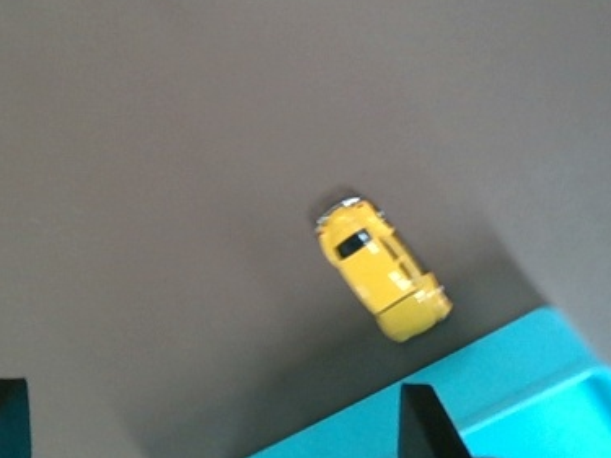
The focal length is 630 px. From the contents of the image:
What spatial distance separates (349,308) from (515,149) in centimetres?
16.2

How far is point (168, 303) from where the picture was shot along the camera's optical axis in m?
0.48

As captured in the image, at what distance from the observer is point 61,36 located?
420mm

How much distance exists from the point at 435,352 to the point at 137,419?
243 millimetres

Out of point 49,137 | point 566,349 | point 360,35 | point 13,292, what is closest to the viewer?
point 566,349

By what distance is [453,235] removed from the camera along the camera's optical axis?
17.61 inches

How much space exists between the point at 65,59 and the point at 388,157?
236mm

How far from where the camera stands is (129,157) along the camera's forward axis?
44.5 cm

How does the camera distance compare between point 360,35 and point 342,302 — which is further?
point 342,302

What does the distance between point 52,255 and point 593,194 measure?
390 millimetres

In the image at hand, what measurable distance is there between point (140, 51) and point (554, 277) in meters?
0.33

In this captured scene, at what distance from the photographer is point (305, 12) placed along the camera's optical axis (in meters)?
0.40

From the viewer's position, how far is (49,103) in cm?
43.7

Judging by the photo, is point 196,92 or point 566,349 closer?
point 566,349

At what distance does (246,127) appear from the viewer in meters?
0.43

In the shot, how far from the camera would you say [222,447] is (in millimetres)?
520

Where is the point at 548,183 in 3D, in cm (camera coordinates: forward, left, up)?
(42.9, -16.1, 3.1)

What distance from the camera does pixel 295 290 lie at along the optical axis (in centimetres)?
47.1

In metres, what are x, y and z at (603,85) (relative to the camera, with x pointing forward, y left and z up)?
(0.405, -0.189, 0.092)

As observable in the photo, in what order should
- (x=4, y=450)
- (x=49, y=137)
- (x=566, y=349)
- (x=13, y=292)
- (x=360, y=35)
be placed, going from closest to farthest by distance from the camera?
(x=4, y=450)
(x=566, y=349)
(x=360, y=35)
(x=49, y=137)
(x=13, y=292)

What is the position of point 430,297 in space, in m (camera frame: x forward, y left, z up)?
(0.442, -0.085, -0.046)

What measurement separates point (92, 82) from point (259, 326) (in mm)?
217

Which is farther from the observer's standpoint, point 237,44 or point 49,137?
point 49,137
